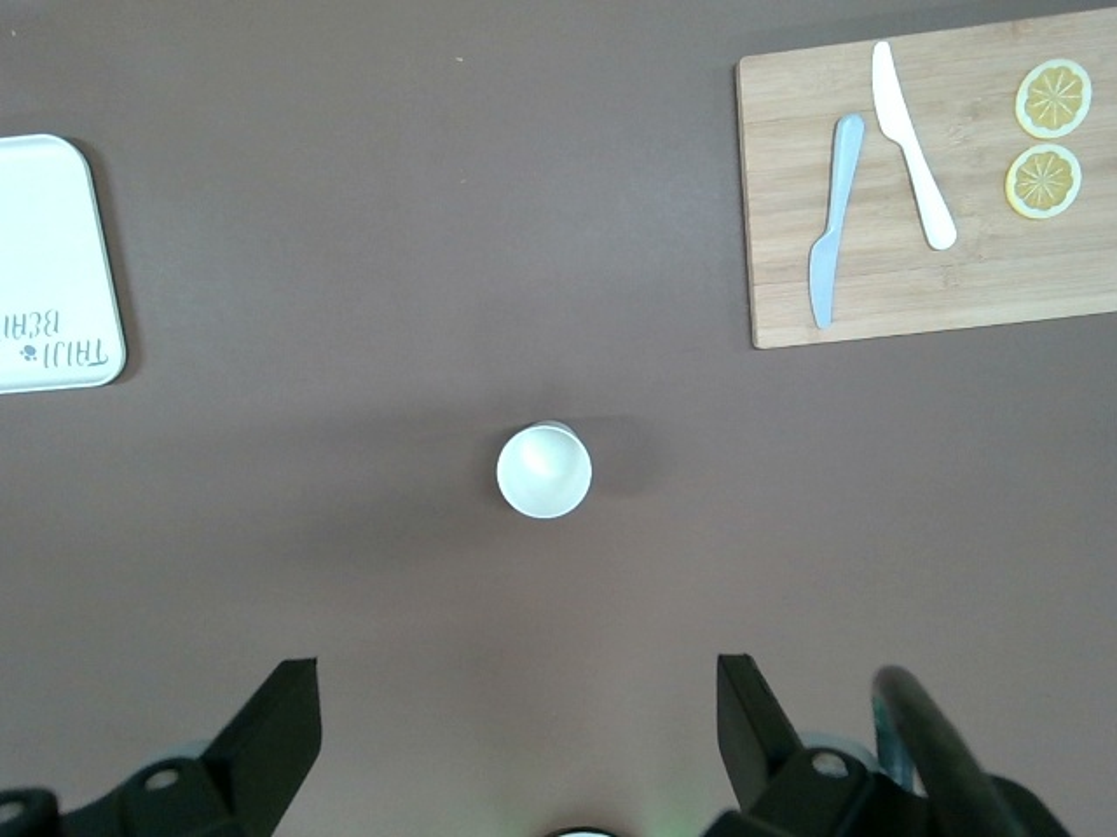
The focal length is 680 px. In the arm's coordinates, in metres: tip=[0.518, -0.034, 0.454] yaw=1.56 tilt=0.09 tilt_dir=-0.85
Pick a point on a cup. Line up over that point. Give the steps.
Cup: at (545, 469)
Spot straight below the gripper: (577, 400)
Gap right in the image ~ -0.024 m
Gap up in the image ~ -0.048 m
Image right, in the arm's axes = (cos(yaw), sin(yaw)) = (cos(1.56), sin(1.56)) = (0.011, 1.000)
Image up, in the arm's axes = (-sin(yaw), cos(yaw)) = (-1.000, 0.011)
Move = gap right * image right + gap up * image up = -0.024 * (0.011, 1.000) + (-0.048) * (-1.000, 0.011) = (0.048, -0.025) m
Target = tip + move = (0.518, -0.034) + (0.048, -0.025) = (0.566, -0.059) m
Length of the move = sqrt(0.048**2 + (-0.025)**2) = 0.054 m
Lined up before the move (within 0.02 m)? 0.054 >= 0.02, so no
